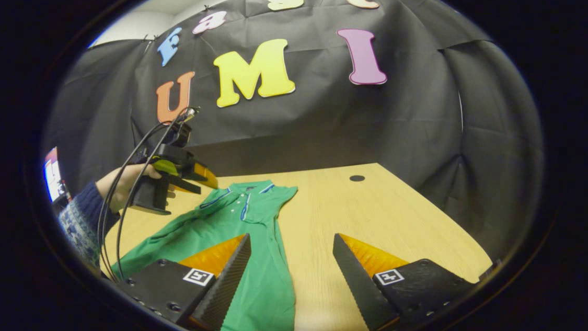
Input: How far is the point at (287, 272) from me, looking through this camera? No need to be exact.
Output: 22 centimeters
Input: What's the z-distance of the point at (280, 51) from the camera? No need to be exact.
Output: 54 centimeters
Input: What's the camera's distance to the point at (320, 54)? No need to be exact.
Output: 52 centimeters
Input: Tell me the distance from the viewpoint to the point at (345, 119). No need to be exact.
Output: 59 centimeters
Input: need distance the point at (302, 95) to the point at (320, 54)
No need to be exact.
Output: 22 centimeters
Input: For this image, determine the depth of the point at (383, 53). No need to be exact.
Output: 45 centimeters
